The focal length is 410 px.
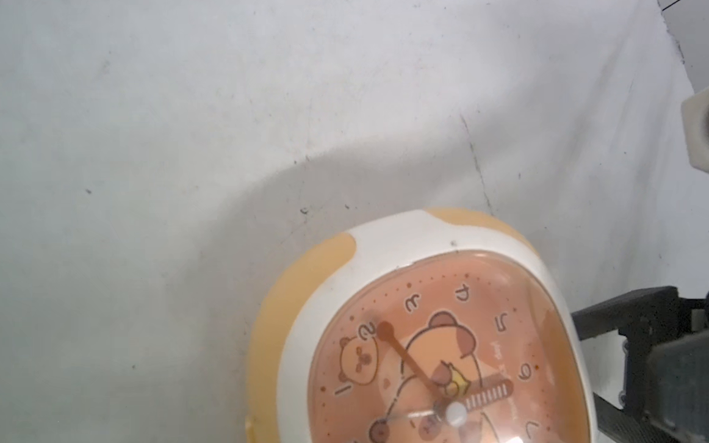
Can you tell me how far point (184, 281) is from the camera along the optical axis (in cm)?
11.5

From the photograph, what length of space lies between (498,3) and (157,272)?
20.2 cm

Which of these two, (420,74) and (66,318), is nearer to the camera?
(66,318)

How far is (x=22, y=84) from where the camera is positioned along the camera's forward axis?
10.7 cm

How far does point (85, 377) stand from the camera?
10.0cm

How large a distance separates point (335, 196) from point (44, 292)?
84mm

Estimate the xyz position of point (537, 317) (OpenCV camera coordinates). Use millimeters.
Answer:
(53, 26, 115)

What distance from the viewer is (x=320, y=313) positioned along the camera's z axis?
9.0 cm

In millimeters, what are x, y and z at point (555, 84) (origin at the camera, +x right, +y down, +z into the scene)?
(112, -70, 232)

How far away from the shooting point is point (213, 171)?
0.12 m

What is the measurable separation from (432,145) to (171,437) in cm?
13.3

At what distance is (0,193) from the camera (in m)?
0.10

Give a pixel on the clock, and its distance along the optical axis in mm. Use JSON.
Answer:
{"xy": [430, 395], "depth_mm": 101}

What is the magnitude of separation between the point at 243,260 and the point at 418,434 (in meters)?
0.07

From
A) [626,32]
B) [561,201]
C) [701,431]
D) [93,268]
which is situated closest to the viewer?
[701,431]

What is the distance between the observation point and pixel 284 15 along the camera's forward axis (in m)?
0.15

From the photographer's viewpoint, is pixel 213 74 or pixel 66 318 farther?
pixel 213 74

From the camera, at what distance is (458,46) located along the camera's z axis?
193mm
